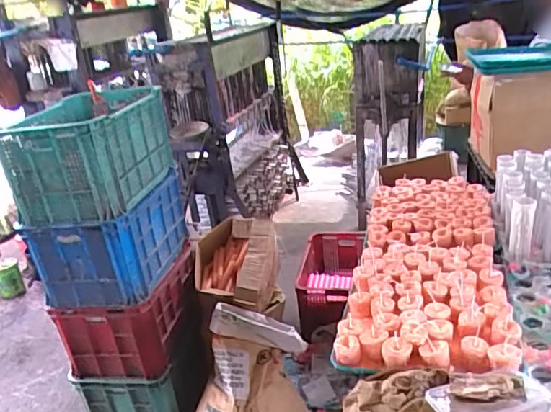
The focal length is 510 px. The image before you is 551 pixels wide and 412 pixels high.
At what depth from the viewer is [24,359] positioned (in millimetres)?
2099

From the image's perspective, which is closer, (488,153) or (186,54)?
(488,153)

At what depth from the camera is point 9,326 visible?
7.367ft

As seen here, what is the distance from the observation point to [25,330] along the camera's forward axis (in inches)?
86.46

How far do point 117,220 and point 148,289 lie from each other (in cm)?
24.0

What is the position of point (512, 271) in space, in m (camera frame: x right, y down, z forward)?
(0.532, 0.148, 1.141)

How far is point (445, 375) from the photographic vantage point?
84.4 centimetres

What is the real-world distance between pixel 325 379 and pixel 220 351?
43.3cm

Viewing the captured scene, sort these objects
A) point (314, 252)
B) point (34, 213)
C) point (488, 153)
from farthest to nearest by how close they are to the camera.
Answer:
point (314, 252)
point (488, 153)
point (34, 213)

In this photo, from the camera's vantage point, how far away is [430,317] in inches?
37.98

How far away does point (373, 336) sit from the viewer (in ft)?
3.060

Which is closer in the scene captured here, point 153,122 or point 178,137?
point 153,122

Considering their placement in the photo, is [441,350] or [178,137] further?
[178,137]

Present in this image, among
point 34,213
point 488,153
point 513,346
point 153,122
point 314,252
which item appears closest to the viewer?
point 513,346

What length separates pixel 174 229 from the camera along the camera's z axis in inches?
65.52

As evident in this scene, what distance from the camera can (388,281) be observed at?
1.072m

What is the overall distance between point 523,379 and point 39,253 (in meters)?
1.219

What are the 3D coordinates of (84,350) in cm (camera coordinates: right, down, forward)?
(-57.5, 43.4, 152.6)

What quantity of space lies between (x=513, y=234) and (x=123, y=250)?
98.2cm

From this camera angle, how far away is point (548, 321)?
0.994 m

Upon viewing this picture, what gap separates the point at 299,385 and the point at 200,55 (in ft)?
4.606

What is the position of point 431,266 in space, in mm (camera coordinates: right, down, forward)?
(344, 134, 1120)

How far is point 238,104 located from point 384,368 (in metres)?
1.810
